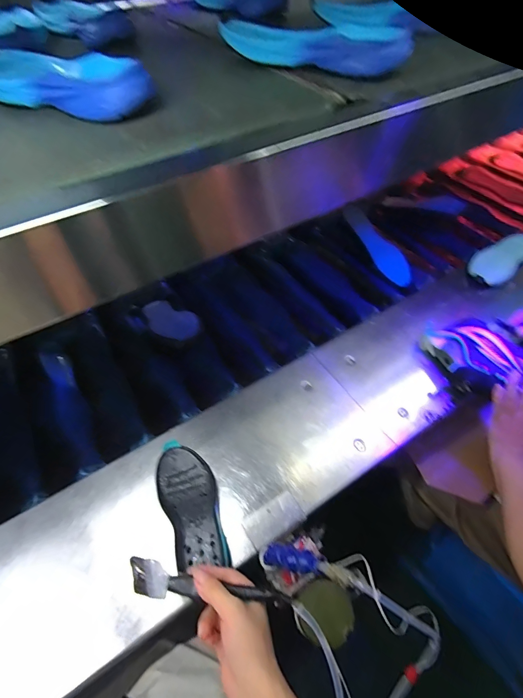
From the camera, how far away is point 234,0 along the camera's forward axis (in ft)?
2.480

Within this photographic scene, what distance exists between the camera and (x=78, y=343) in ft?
2.620

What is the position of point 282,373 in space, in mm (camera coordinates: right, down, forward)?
(40, 48, 682)

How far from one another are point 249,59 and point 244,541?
708 mm

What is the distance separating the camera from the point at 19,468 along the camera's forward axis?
0.615 m

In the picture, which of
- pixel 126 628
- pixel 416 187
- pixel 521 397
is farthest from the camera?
pixel 416 187

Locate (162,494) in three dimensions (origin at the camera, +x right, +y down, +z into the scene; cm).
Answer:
(-14.8, 21.8, 53.2)

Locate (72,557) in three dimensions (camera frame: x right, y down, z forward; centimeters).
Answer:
(-26.9, 29.6, 50.3)

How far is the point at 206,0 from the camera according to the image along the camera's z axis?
800 mm

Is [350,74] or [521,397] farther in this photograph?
[521,397]

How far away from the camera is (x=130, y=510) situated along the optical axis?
1.737 feet

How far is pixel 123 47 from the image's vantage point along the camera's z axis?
60.6cm

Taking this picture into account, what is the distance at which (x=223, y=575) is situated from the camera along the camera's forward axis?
0.369 metres

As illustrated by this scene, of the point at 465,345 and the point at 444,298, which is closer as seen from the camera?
the point at 465,345

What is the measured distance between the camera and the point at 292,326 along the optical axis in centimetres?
89.2

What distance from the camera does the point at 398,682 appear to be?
0.464 metres

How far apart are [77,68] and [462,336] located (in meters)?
0.731

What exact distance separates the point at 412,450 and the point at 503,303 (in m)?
0.389

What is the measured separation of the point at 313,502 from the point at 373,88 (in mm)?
593

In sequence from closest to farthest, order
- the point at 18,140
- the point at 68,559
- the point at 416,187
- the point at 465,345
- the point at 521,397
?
the point at 18,140 < the point at 68,559 < the point at 521,397 < the point at 465,345 < the point at 416,187

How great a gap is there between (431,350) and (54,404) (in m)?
0.753

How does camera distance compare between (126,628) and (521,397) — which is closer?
(126,628)

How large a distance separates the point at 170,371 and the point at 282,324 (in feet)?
1.049
